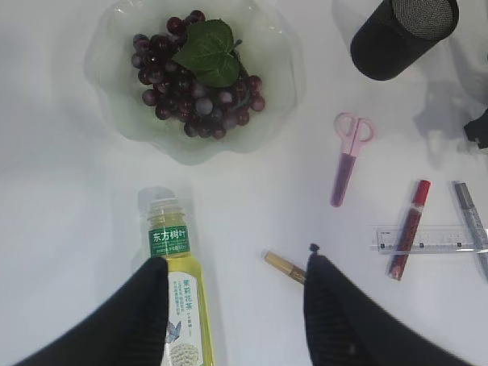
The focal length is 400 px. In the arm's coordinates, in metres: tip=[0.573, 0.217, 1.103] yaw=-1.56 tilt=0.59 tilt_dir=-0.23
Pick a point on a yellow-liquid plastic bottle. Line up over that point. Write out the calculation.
Yellow-liquid plastic bottle: at (187, 363)
Where the gripper would land: (188, 267)
Error right in the image ≈ 0.002 m
Error up in the image ≈ -0.086 m
Image right, in the arm's axes = (cos(yaw), sin(yaw)) = (cos(-1.56), sin(-1.56)) = (0.011, -1.000)
Image up, in the arm's axes = (-sin(yaw), cos(yaw)) = (1.000, 0.011)
Move = error right · image right + error up · image up = 0.002 · (0.011, -1.000) + (-0.086) · (1.000, 0.011) = (-0.086, -0.003) m
Goal = tip + move = (0.573, 0.217) + (-0.086, -0.003) = (0.487, 0.214) m
Length of the move = √((-0.086)² + (-0.003)²) = 0.086 m
Lined up already (within 0.02 m)? 0.086 ≥ 0.02, so no
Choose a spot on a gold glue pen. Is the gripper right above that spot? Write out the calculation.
Gold glue pen: at (272, 258)
Where the gripper would land: (188, 267)
Error right in the image ≈ 0.098 m
Error up in the image ≈ 0.011 m
Image right, in the arm's axes = (cos(yaw), sin(yaw)) = (cos(-1.56), sin(-1.56)) = (0.011, -1.000)
Image up, in the arm's axes = (-sin(yaw), cos(yaw)) = (1.000, 0.011)
Move = error right · image right + error up · image up = 0.098 · (0.011, -1.000) + 0.011 · (1.000, 0.011) = (0.012, -0.098) m
Goal = tip + move = (0.573, 0.217) + (0.012, -0.098) = (0.585, 0.119) m
Length of the move = √(0.012² + (-0.098)²) = 0.099 m
Lined up (within 0.02 m)? 0.099 ≥ 0.02, so no
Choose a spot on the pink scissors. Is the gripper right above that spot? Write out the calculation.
Pink scissors: at (356, 131)
Where the gripper would land: (188, 267)
Error right in the image ≈ 0.211 m
Error up in the image ≈ 0.173 m
Image right, in the arm's axes = (cos(yaw), sin(yaw)) = (cos(-1.56), sin(-1.56)) = (0.011, -1.000)
Image up, in the arm's axes = (-sin(yaw), cos(yaw)) = (1.000, 0.011)
Move = error right · image right + error up · image up = 0.211 · (0.011, -1.000) + 0.173 · (1.000, 0.011) = (0.175, -0.209) m
Goal = tip + move = (0.573, 0.217) + (0.175, -0.209) = (0.748, 0.008) m
Length of the move = √(0.175² + (-0.209)²) = 0.273 m
Lined up (within 0.02 m)? 0.273 ≥ 0.02, so no
